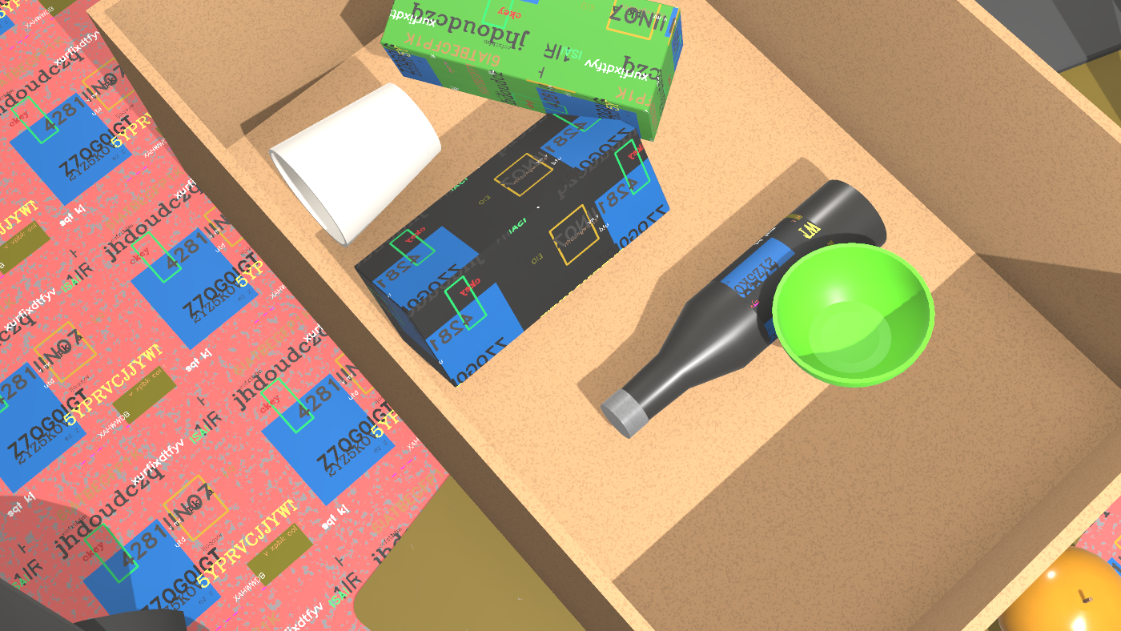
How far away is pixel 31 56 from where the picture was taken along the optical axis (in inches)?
40.97

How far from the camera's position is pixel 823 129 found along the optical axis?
1.012 meters

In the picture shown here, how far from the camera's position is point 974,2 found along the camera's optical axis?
0.798 m

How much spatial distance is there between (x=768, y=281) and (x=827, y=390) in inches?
3.80

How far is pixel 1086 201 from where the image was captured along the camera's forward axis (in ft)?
2.720

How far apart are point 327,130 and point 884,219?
0.408 m

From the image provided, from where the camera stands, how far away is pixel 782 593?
89.7cm

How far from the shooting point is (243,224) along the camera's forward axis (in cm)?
91.4

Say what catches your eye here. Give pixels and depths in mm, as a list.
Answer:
- box (544, 54): 885 mm
- bottle (741, 305): 902 mm

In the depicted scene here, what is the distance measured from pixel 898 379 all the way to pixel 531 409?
10.22 inches

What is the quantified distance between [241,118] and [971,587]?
0.603 metres

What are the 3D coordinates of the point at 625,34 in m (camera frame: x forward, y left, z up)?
(0.881, -0.043, 0.185)

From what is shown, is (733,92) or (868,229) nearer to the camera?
(868,229)

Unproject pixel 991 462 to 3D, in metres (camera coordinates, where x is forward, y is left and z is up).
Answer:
(0.926, -0.298, -0.101)

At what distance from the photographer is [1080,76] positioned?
3.377 ft

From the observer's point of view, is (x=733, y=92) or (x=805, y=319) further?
(x=733, y=92)

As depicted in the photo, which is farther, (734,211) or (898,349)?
(734,211)

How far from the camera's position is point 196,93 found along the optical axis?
0.927m
